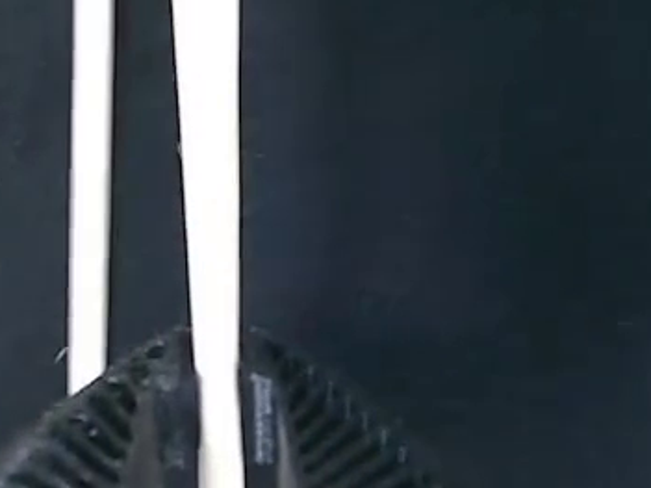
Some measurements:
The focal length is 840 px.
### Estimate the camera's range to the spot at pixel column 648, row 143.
18.5 centimetres

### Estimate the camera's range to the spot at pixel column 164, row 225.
16.1 centimetres

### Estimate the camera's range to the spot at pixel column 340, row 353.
17.6 centimetres

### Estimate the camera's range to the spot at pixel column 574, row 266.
18.6 centimetres

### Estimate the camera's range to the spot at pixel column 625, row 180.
18.5 centimetres

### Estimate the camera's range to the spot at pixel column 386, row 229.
17.3 centimetres

